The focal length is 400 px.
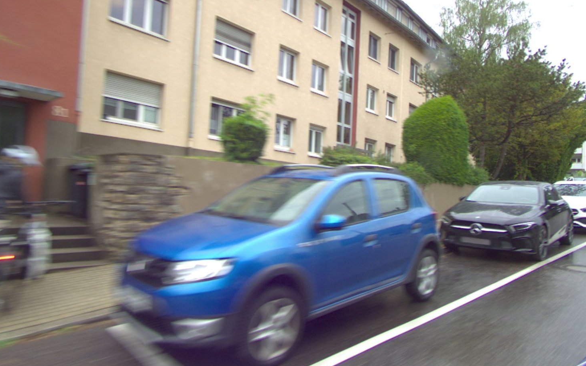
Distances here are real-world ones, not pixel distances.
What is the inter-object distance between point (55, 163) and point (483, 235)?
8509 mm

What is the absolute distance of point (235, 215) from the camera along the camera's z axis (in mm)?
3794

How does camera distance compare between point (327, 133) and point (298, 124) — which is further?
point (327, 133)

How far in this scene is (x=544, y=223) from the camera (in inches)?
303

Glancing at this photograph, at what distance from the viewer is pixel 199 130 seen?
13.1 meters

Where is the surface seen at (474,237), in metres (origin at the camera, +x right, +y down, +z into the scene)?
(3.34, 0.96, 7.65)

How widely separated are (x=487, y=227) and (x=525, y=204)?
998mm

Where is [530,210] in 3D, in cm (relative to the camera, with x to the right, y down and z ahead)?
(426, 48, 751)

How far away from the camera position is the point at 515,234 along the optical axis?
7.34 m

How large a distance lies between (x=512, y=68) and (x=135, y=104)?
1245 cm

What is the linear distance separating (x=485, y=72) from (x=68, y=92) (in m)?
15.0

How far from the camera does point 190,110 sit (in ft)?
42.1

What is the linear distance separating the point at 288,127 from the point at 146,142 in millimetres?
7263

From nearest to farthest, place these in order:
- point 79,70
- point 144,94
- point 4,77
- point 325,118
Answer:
point 4,77 → point 79,70 → point 144,94 → point 325,118

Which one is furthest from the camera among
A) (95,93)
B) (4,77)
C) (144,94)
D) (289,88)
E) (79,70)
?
(289,88)

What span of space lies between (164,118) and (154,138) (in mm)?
706

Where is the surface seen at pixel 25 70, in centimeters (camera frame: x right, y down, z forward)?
(-568, -230, 803)

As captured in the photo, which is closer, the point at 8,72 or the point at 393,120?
the point at 8,72

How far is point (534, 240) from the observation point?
7.30m

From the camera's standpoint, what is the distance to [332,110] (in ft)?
61.4

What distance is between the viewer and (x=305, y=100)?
17235mm

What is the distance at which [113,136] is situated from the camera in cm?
1098

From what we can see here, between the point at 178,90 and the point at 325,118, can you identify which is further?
the point at 325,118
